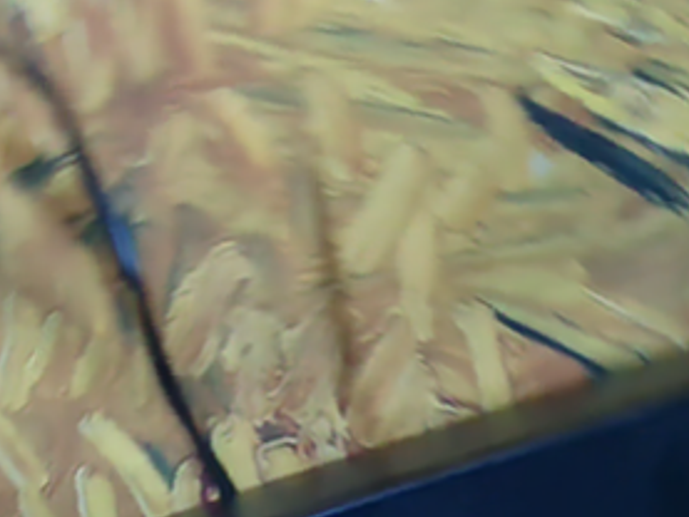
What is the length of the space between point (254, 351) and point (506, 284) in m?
0.07

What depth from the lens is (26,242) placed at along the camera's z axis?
30.8cm

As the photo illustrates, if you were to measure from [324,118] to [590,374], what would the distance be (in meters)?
0.11

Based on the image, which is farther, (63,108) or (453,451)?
(63,108)

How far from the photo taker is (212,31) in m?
0.32

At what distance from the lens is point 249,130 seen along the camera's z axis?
1.046 feet

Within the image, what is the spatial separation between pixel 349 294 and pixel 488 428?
57 millimetres

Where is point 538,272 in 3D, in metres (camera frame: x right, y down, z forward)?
(0.056, 0.004, 0.326)

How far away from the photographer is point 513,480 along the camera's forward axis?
10.54 inches

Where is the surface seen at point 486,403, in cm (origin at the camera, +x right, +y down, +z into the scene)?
(4.1, 4.2, 32.3)

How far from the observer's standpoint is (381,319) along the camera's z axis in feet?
1.05

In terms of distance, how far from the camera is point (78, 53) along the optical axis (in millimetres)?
314

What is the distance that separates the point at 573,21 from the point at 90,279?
6.14 inches

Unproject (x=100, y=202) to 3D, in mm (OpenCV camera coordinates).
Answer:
(-68, -16, 313)

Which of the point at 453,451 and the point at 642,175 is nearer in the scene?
the point at 453,451

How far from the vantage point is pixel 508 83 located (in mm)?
326

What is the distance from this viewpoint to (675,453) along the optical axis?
0.890ft

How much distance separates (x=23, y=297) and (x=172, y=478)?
66mm

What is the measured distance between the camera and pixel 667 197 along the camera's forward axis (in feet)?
1.08
